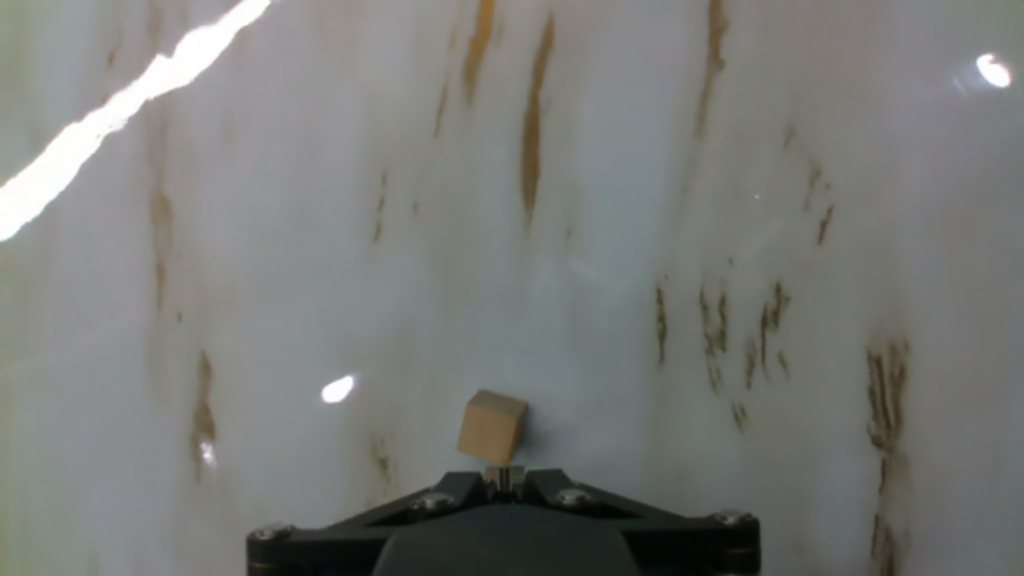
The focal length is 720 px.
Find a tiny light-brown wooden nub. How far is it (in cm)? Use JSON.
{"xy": [492, 428], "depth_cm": 26.0}
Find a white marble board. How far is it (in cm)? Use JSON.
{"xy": [768, 191], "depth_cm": 24.7}
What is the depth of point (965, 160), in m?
0.232
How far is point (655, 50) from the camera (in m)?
0.251
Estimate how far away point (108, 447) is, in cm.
32.2
